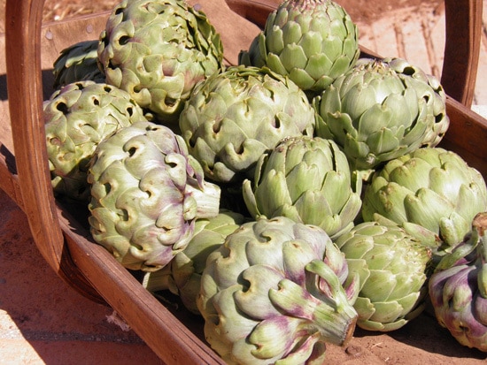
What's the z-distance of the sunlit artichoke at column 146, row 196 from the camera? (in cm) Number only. 64.3
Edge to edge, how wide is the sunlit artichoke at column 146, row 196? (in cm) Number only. 10.2
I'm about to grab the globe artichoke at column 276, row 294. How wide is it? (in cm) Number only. 9.9
